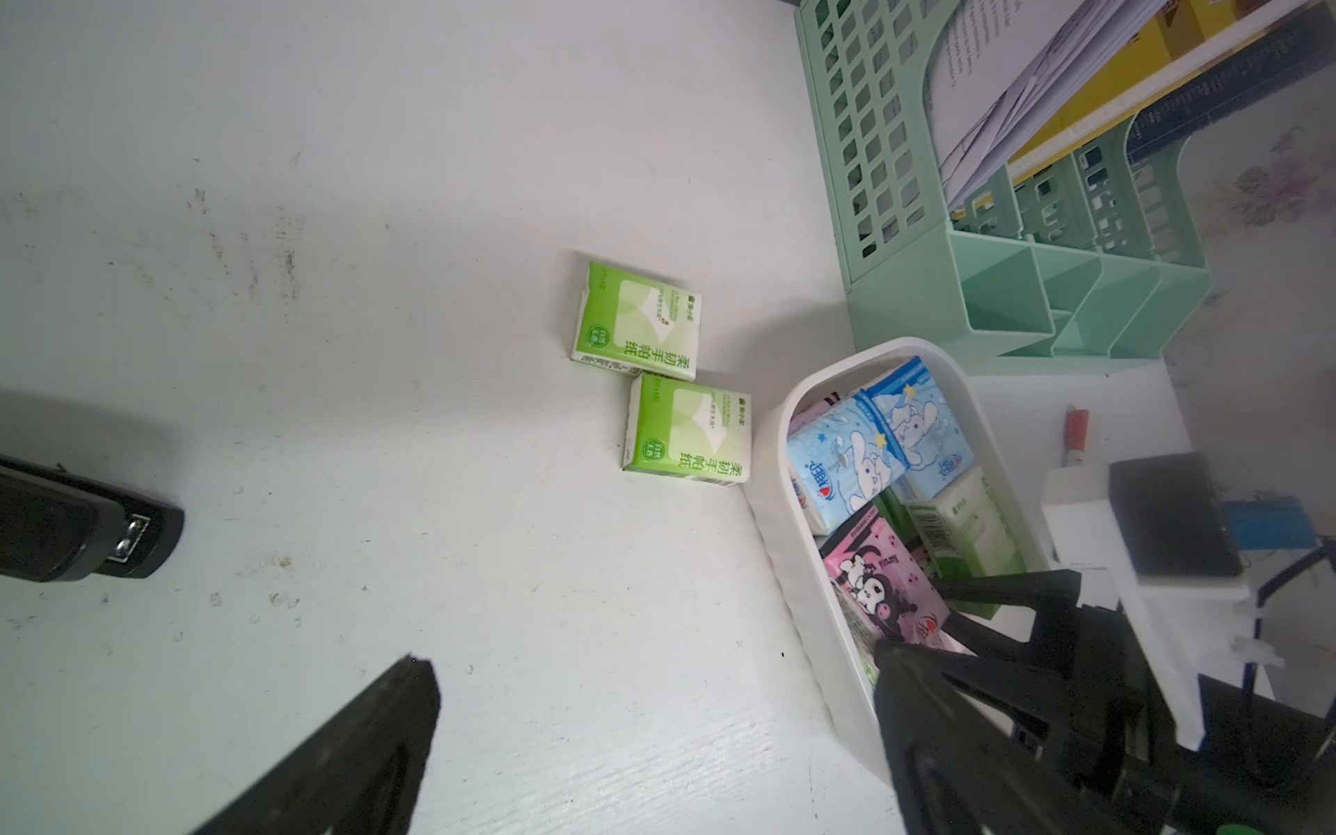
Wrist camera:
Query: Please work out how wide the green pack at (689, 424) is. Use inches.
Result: 2.0
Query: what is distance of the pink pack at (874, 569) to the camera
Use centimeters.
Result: 27.3
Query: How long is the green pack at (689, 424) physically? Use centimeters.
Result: 7.6
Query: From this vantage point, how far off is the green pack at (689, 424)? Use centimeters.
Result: 27.4
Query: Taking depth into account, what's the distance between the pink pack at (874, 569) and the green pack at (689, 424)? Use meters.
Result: 0.134
